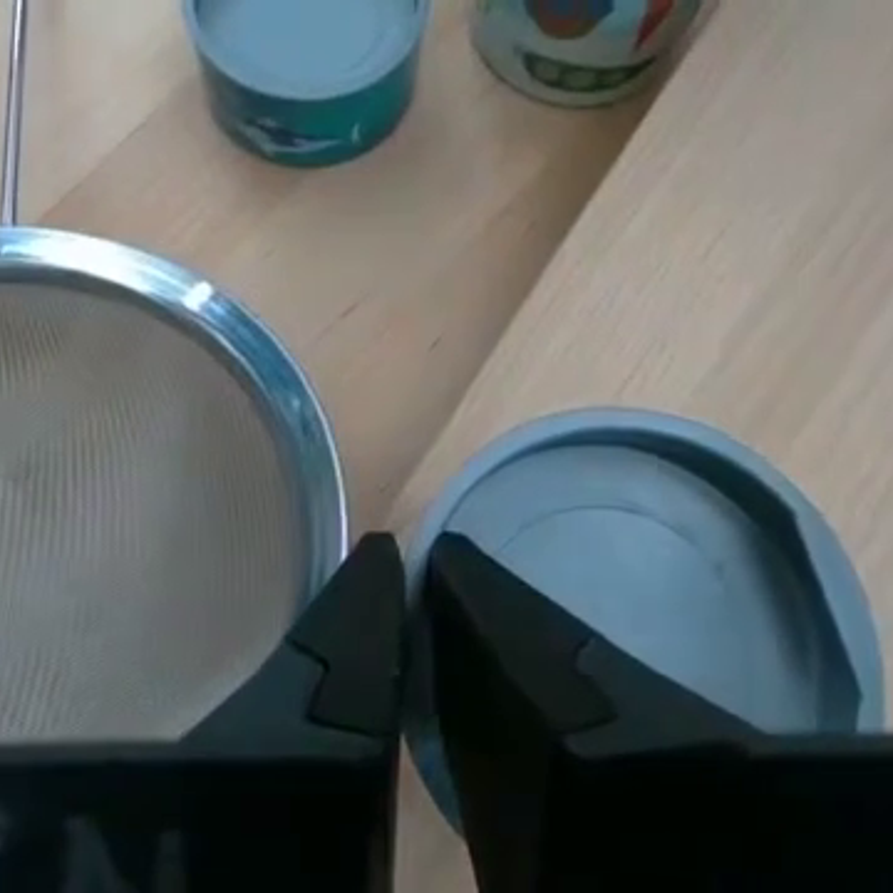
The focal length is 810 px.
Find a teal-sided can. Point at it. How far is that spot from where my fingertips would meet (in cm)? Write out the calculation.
Where the fingertips would meet: pixel (416, 585), depth ≈ 10.9 cm
Teal-sided can: pixel (308, 60), depth ≈ 20.8 cm
Ahead = object depth − fingertip depth = 20.8 − 10.9 = 9.9 cm
Right of the fingertips ≈ -1.8 cm
Down from the fingertips ≈ -11.8 cm
Straight-line distance = √(ahead² + right² + down²) = √(9.9² + (-1.8)² + (-11.8)²) = 15.5 cm
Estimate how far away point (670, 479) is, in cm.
11.3
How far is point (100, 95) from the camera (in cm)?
23.5
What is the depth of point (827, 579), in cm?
10.7
